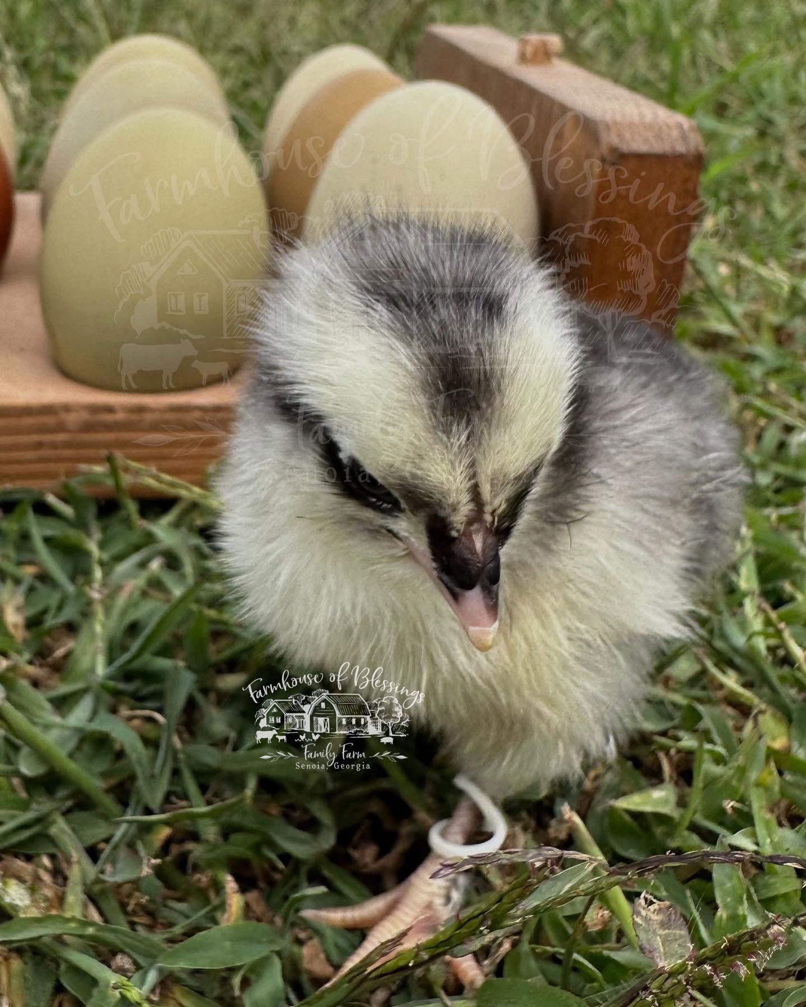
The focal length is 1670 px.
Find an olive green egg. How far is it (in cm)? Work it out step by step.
Pixel: (155, 256)
Endpoints: (129, 391), (181, 111)
Apparent size = √((181 − 129)² + (391 − 111)²) = 285 px
Physical size ≈ 5.4 cm
Distance = focal length × physical size / apparent size = 1670 × 5.4 / 285 = 31.6 cm
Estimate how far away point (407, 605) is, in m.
0.245
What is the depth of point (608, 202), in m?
0.309
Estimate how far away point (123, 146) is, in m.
0.317
